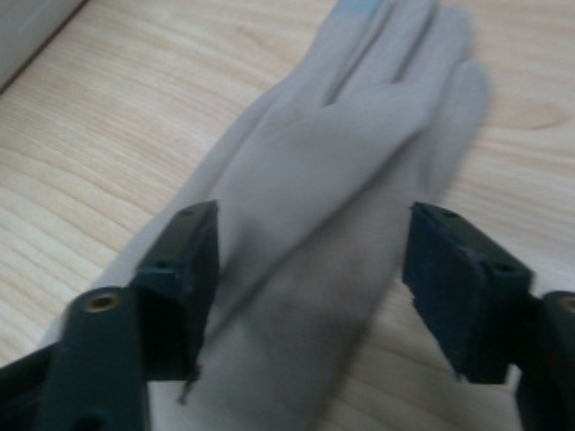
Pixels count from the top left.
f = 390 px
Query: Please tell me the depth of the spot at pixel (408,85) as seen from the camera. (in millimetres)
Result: 130 millimetres
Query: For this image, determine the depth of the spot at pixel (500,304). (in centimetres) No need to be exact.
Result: 7 centimetres
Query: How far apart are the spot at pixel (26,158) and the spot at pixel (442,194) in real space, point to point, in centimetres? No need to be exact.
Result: 17 centimetres
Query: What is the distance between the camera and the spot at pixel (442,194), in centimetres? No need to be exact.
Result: 12 centimetres
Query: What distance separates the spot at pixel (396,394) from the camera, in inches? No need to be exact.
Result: 4 inches
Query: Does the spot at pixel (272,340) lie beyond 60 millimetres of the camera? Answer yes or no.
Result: yes
